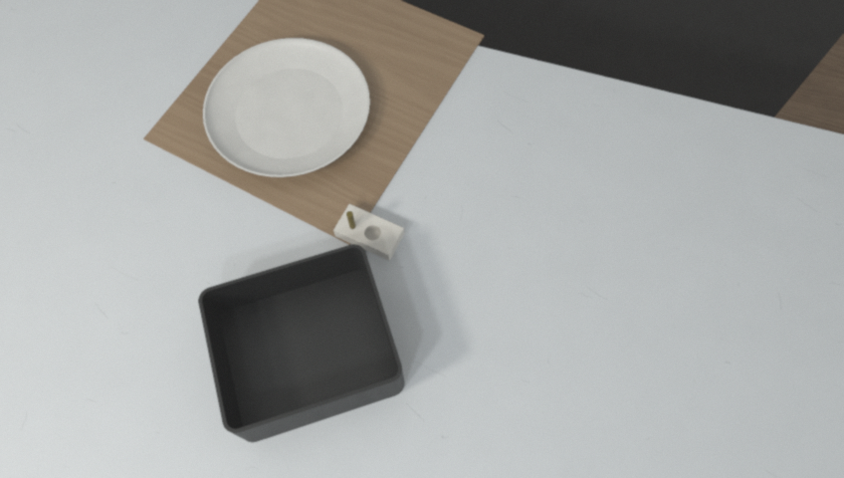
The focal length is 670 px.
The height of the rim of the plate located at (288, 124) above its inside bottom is 1.6 centimetres.
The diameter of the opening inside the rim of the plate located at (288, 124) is 18.4 centimetres.
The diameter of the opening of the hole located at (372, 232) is 1.7 centimetres.
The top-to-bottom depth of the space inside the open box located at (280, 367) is 5.9 centimetres.
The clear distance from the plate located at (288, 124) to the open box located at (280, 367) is 11.5 centimetres.
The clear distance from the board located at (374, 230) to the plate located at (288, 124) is 5.3 centimetres.
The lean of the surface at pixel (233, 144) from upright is 69°.
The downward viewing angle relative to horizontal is 66°.
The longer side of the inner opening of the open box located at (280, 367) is 15.4 centimetres.
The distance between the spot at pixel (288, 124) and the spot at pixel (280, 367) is 28.0 centimetres.
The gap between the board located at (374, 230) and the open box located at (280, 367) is 1.8 centimetres.
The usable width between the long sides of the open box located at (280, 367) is 13.1 centimetres.
